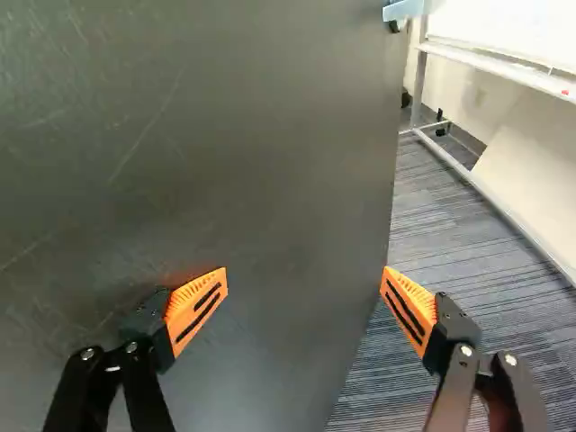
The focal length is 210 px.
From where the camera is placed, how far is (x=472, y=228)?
1144mm

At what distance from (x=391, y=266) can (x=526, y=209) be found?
2.245 ft

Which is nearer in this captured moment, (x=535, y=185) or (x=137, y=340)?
(x=137, y=340)

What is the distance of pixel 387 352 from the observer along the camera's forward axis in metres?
0.867

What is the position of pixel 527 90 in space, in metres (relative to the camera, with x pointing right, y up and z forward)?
(1.076, 0.626, 0.958)

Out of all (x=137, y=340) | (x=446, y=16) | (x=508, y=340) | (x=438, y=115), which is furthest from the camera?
(x=438, y=115)

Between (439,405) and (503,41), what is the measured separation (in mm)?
1358

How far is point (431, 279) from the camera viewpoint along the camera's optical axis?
39.92 inches

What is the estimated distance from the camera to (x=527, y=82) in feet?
2.390

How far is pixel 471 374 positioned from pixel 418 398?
0.933 metres

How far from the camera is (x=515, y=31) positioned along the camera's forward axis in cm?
77.1

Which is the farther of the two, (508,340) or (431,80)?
(431,80)

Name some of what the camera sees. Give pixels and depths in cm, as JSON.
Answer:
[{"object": "white-railed stand", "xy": [496, 66], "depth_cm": 85.2}]

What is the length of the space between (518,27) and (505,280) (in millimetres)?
1002

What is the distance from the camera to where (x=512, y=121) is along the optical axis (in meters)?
1.050

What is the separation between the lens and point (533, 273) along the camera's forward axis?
3.032 ft

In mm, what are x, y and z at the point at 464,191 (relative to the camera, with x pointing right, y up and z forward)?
(1044, 211, 1319)

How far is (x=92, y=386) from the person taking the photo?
0.297 feet
